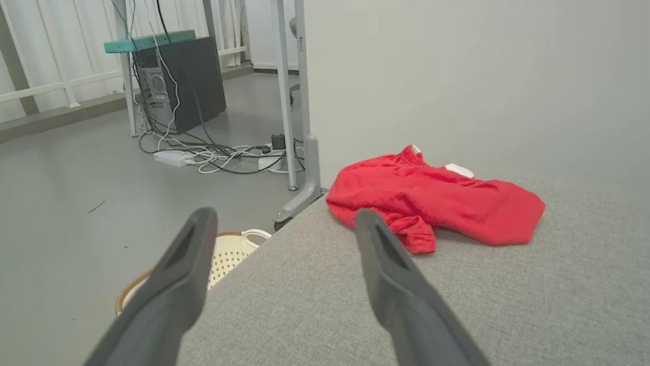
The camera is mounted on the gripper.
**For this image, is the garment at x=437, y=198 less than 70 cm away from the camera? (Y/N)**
Y

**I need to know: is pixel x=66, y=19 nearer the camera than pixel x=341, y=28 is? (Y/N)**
N

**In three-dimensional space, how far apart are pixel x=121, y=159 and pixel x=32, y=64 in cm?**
123.5 cm

